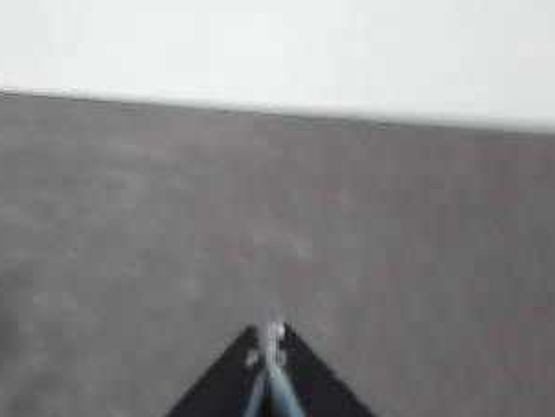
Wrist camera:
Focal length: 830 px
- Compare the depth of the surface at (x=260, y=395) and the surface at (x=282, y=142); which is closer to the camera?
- The closer one is the surface at (x=260, y=395).
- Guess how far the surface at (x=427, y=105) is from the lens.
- Estimated at 79.1 centimetres.
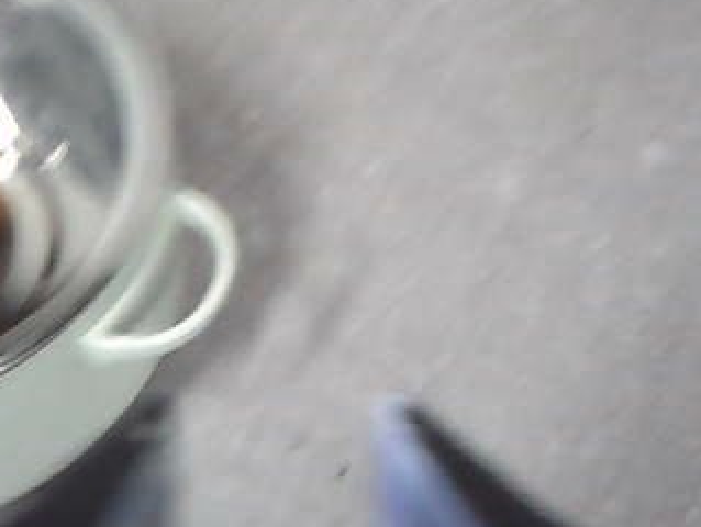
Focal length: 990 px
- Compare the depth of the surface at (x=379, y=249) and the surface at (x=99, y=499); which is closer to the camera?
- The closer one is the surface at (x=99, y=499).
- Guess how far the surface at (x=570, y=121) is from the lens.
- Estimated at 57.1 centimetres.
